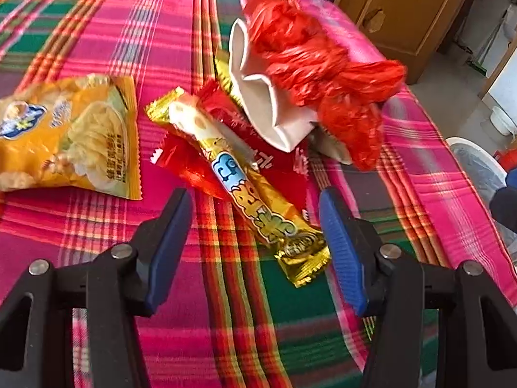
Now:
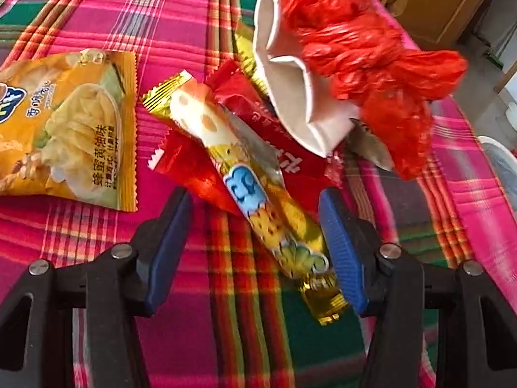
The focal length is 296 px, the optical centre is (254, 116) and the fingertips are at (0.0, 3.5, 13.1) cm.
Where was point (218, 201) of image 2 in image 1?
[206, 188]
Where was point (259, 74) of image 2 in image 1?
[235, 90]
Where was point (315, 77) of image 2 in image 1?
[279, 90]
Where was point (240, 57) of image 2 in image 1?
[219, 78]
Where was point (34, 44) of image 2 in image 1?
[45, 70]
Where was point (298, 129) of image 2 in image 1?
[267, 132]
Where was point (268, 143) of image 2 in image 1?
[246, 143]
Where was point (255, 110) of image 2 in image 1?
[233, 118]
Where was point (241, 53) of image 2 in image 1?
[221, 74]
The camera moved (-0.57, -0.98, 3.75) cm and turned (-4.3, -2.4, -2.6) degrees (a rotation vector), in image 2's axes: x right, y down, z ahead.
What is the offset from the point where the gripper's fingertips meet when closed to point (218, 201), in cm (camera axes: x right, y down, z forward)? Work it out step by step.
Match in image 1: (206, 188)
Lens distortion: small
Corrected for the turn = (206, 188) rotated by (4.3, 2.4, 2.6) degrees = (217, 163)
Disparity in y = 163 - 201 = -38 px
Pixels from centre = 163 - 116 = 47 px
Depth = (focal length * move down - pixels from centre * move ahead) / disparity = (296 * (-0.98) - 47 * 3.75) / (-38) = (-290.08 - 176.25) / (-38) = -466.33 / (-38) = 12.3 cm
Right of the camera = (x - centre x) * depth / focal length = (218 - 254) * 12.3 / 296 = -1.5 cm
Down from the camera = (y - centre y) * depth / focal length = (201 - 116) * 12.3 / 296 = 3.5 cm
From the fingertips = (right, down, depth) - fingertips = (-1.5, 3.5, 12.3) - (0.0, 3.5, 13.1) = (-1.5, 0.0, -0.8) cm
If I closed now, would that point be between the fingertips? yes
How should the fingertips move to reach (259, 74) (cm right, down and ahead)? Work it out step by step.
Match in image 1: (235, 90)
Lens distortion: small
Corrected for the turn = (235, 90) rotated by (4.3, 2.4, 2.6) degrees = (249, 67)
Disparity in x = 249 - 259 = -10 px
Pixels from centre = 249 - 254 = -5 px
Depth = (focal length * move right - pixels from centre * move ahead) / disparity = (296 * (-0.57) - (-5) * 3.75) / (-10) = (-168.72 - (-18.75)) / (-10) = -149.97 / (-10) = 15.0 cm
Right of the camera = (x - centre x) * depth / focal length = (259 - 254) * 15.0 / 296 = 0.3 cm
Down from the camera = (y - centre y) * depth / focal length = (74 - 116) * 15.0 / 296 = -2.1 cm
From the fingertips = (right, down, depth) - fingertips = (0.3, -2.1, 15.0) - (0.0, 3.5, 13.1) = (0.3, -5.6, 1.9) cm
If I closed now, would that point be between the fingertips? no
